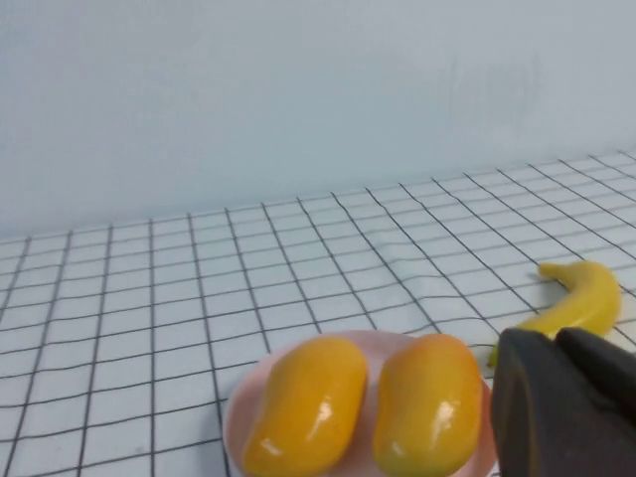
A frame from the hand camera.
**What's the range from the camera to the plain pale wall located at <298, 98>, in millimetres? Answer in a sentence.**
The plain pale wall located at <298, 98> has a depth from the camera of 705mm.

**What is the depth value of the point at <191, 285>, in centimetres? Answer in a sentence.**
The z-distance from the camera to the point at <191, 285> is 59.7cm.

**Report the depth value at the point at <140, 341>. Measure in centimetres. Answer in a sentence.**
Relative to the camera, the point at <140, 341> sits at a depth of 51.9cm.

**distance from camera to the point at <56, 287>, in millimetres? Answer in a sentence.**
Looking through the camera, the point at <56, 287> is about 611mm away.

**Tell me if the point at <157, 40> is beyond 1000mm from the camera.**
no

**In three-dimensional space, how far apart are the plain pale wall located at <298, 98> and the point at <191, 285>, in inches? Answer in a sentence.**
A string stretched from the plain pale wall located at <298, 98> to the point at <191, 285> would measure 10.2in.

